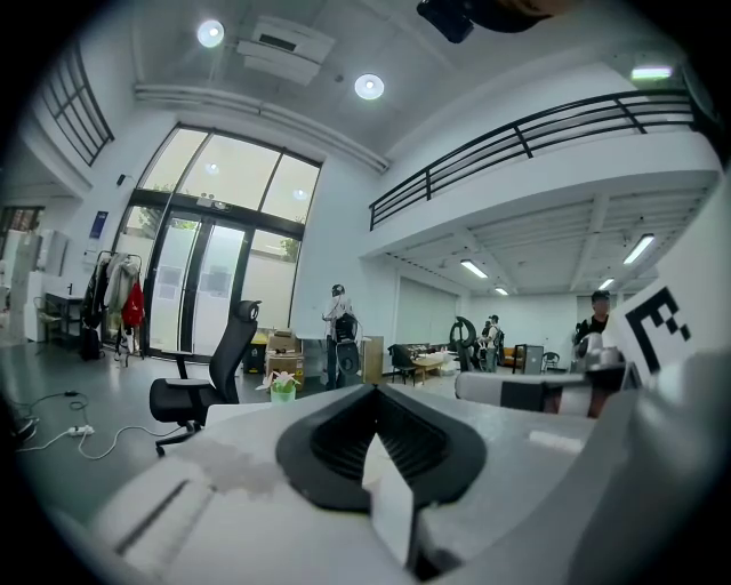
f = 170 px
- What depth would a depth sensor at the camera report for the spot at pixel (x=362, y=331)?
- About 3.44 m.
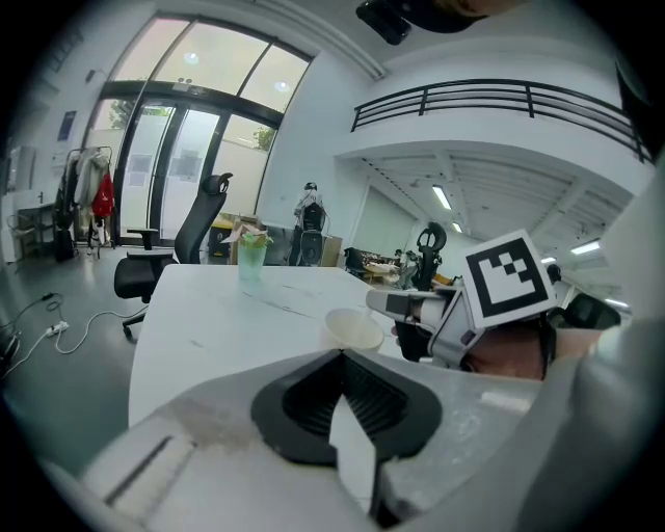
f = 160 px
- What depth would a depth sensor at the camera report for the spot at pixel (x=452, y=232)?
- About 4.44 m.
